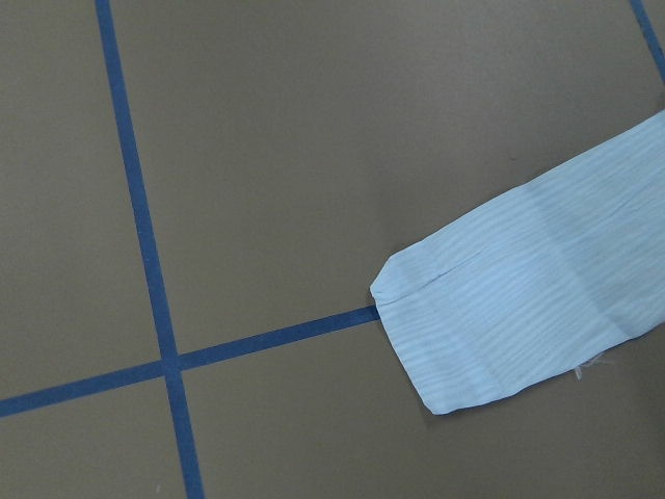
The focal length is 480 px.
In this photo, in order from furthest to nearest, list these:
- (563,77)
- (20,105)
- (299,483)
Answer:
(563,77) > (20,105) > (299,483)

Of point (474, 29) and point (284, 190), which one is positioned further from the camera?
point (474, 29)

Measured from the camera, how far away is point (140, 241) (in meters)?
0.312

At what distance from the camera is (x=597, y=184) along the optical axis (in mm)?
344

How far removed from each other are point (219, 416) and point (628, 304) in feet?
0.921

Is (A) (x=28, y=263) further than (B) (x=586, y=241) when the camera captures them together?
No

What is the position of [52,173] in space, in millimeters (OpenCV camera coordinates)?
(-183, -52, 315)

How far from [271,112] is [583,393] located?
28.2cm

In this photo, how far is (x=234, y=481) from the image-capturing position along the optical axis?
290 millimetres

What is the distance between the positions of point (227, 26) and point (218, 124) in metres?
0.075

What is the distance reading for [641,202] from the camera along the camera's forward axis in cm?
34.5

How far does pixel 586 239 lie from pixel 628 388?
0.336ft

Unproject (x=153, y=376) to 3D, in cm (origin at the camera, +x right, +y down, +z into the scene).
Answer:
(-11.0, 7.7, 29.7)

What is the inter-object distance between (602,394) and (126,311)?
0.313m

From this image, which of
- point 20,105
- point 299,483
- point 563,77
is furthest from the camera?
point 563,77

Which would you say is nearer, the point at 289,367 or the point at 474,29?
the point at 289,367

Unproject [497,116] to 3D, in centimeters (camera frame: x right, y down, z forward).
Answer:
(11.9, -9.8, 34.9)

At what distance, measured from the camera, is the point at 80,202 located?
0.313 metres

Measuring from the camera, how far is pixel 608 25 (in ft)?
1.221

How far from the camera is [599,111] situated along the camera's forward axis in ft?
1.172

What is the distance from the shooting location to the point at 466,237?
1.079 feet

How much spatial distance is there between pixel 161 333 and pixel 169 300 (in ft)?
0.067

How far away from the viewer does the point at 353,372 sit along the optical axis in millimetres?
308
